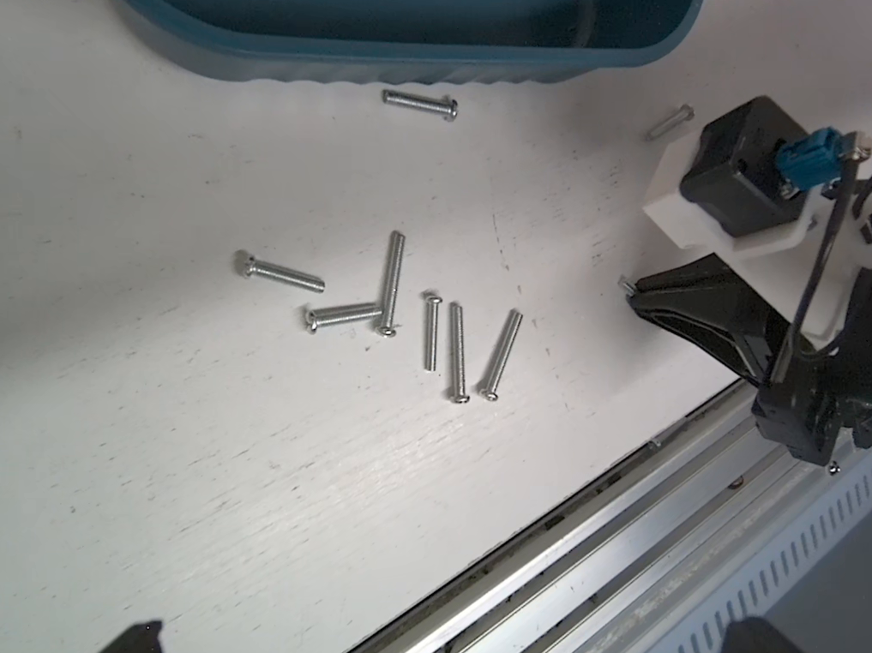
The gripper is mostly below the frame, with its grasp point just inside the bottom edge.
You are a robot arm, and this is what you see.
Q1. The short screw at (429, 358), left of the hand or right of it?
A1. Left.

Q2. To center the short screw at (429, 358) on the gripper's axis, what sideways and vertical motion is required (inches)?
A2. Left by 0.4 inches; down by 1.9 inches.

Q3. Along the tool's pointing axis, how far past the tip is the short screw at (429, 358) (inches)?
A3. Roughly 6.7 inches.

